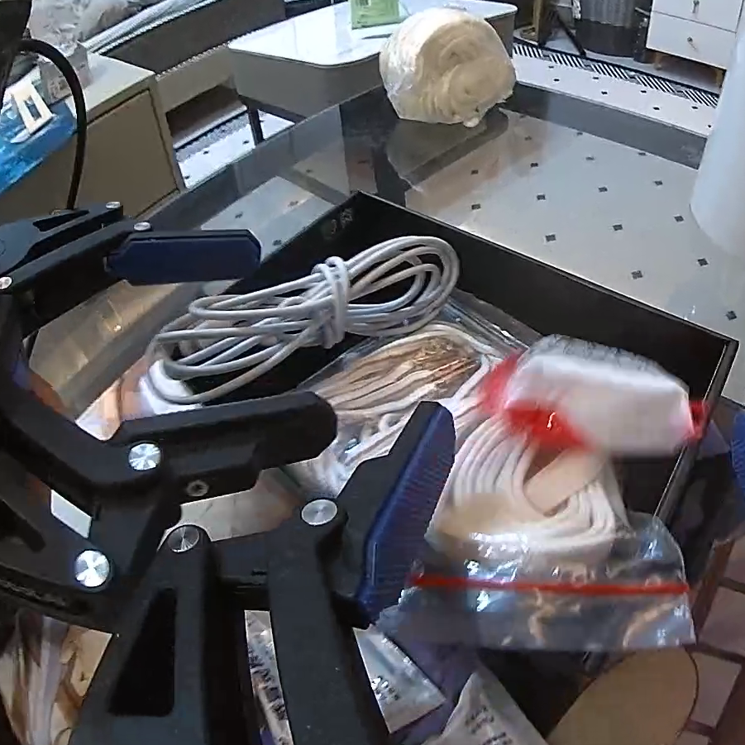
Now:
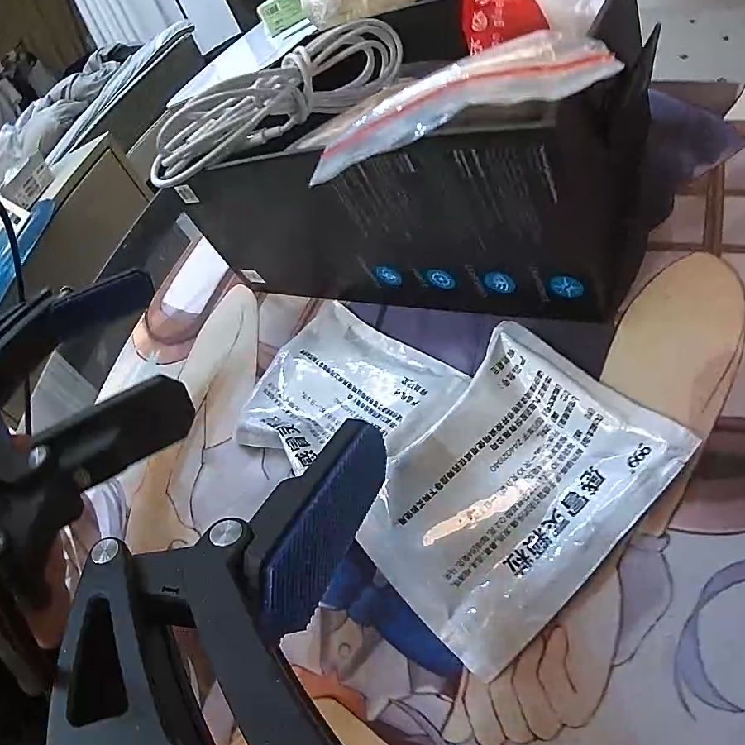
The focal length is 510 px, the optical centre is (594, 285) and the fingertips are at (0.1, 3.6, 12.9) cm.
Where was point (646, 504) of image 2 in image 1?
out of view
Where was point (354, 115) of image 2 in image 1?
[381, 376]
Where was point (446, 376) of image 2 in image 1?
[418, 684]
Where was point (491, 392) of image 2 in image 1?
[461, 735]
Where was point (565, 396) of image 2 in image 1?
out of view
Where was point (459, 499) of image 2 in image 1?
out of view
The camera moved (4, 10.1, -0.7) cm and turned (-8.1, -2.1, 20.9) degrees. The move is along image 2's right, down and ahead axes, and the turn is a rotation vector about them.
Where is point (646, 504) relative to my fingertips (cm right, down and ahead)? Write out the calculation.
Match in image 1: out of view, so can't triangulate
Estimated depth: about 11.6 cm
Right of the camera: about 1.3 cm
Down from the camera: about 5.4 cm
From the fingertips = (right, down, depth) - fingertips = (1.3, 5.4, 11.6) - (0.1, 3.6, 12.9) = (1.2, 1.8, -1.3) cm
Between the fingers? maybe
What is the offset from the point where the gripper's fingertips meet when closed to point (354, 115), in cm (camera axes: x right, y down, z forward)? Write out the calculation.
Match in image 1: (381, 376)
Lens distortion: too large to triangulate
Estimated depth: about 17.8 cm
Right of the camera: about -9.5 cm
Down from the camera: about -6.8 cm
From the fingertips = (right, down, depth) - fingertips = (-9.5, -6.8, 17.8) - (0.1, 3.6, 12.9) = (-9.6, -10.4, 4.9) cm
Between the fingers? no
